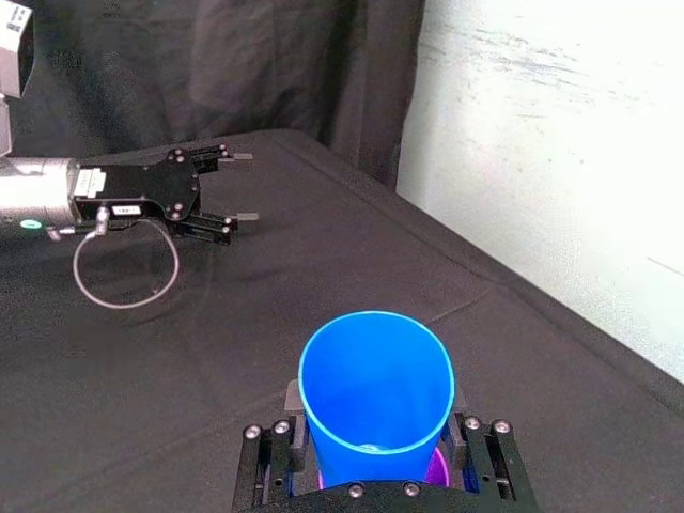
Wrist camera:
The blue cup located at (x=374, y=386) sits 19 cm from the camera.
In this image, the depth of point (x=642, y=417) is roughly 33 cm.
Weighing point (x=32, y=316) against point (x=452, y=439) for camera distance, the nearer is point (x=452, y=439).
